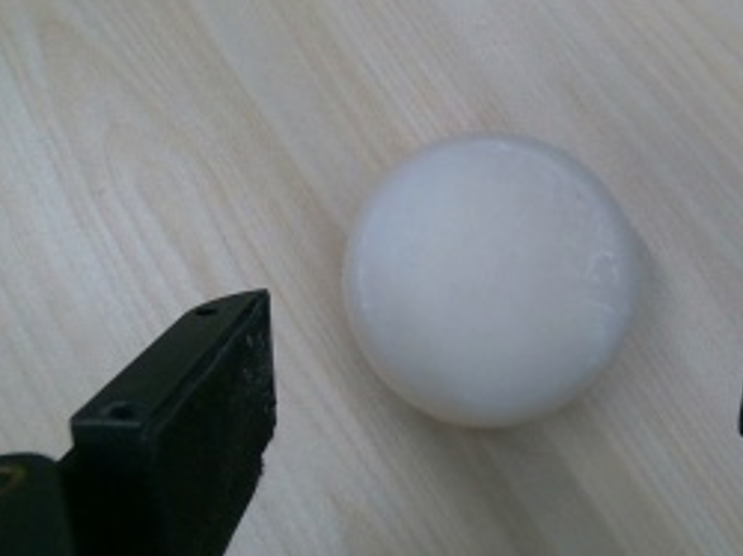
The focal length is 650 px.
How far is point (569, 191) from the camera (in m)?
0.14
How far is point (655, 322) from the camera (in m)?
0.17
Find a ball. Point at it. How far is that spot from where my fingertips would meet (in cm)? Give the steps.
Where the fingertips would meet: pixel (495, 316), depth ≈ 11.2 cm
Ball: pixel (491, 278), depth ≈ 13.7 cm
Forward = object depth - fingertip depth = 13.7 - 11.2 = 2.5 cm
Right of the fingertips ≈ 0.1 cm
Down from the fingertips ≈ -0.7 cm
Total distance = sqrt(forward^2 + right^2 + down^2) = sqrt(2.5^2 + 0.1^2 + (-0.7)^2) = 2.6 cm
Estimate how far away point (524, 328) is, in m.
0.14
